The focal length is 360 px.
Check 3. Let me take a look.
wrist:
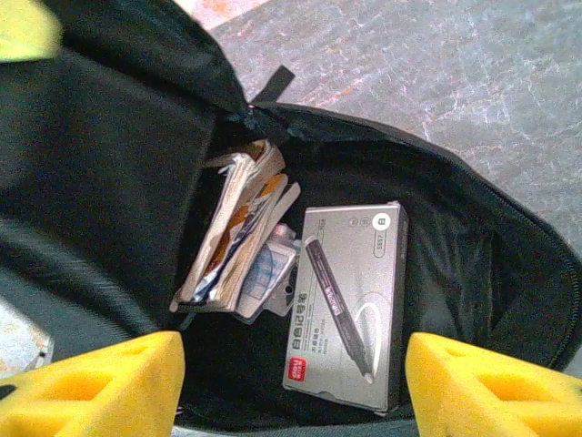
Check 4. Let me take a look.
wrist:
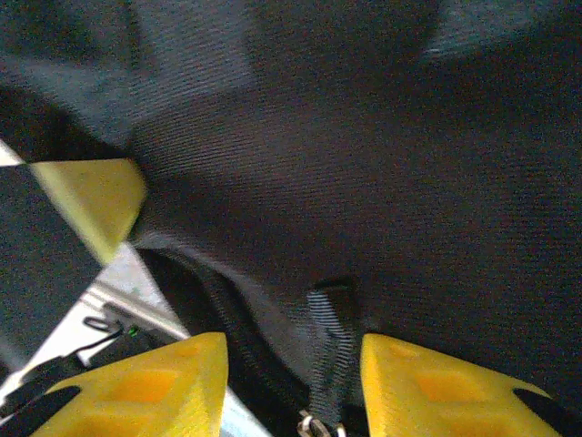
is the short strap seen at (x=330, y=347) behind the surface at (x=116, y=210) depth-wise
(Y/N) N.
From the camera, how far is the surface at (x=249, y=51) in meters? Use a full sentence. The range from the camera to the surface at (x=249, y=51) is 0.087 meters.
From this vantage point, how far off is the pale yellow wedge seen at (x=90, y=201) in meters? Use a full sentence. The estimated depth of the pale yellow wedge seen at (x=90, y=201) from the camera is 0.109 meters.
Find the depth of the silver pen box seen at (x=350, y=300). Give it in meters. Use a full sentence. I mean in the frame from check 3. The depth of the silver pen box seen at (x=350, y=300) is 0.271 meters.
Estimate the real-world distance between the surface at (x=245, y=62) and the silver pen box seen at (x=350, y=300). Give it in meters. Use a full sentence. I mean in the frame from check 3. The 3D distance between the surface at (x=245, y=62) and the silver pen box seen at (x=350, y=300) comes to 0.463 meters.
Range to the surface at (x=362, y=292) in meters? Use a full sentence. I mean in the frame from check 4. In camera coordinates, the surface at (x=362, y=292) has a depth of 0.089 meters.
